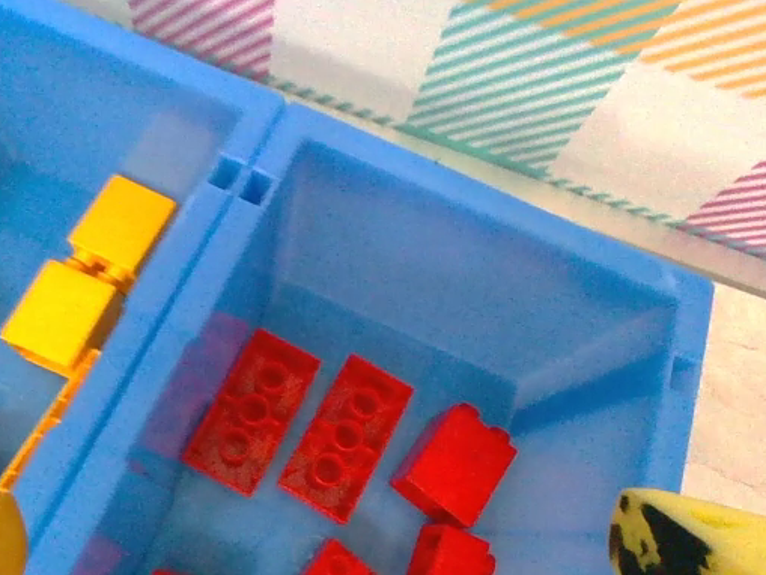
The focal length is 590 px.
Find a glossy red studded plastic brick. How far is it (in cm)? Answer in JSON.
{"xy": [333, 462], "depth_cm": 24.1}
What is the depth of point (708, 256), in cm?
35.0
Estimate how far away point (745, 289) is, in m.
0.343
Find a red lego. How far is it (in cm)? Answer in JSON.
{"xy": [235, 441], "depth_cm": 24.0}
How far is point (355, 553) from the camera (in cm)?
25.0
